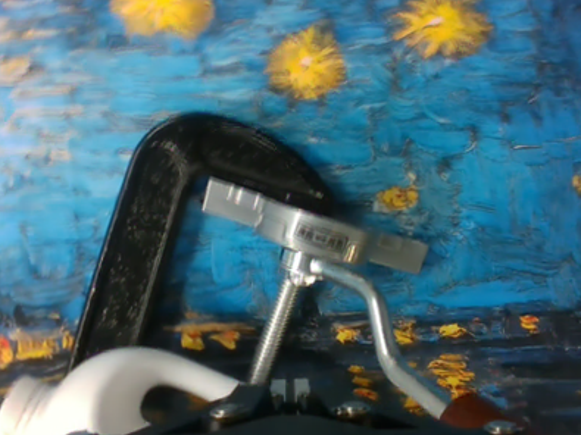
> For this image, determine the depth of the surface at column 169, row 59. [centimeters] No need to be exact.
Close to 44 cm.
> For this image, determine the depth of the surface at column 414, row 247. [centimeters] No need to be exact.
Close to 41 cm.
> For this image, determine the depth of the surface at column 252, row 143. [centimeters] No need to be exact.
Close to 43 cm.
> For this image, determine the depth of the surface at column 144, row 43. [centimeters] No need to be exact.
Close to 44 cm.
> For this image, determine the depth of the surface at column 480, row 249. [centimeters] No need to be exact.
Close to 44 cm.
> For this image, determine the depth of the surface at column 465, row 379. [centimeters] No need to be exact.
Close to 45 cm.
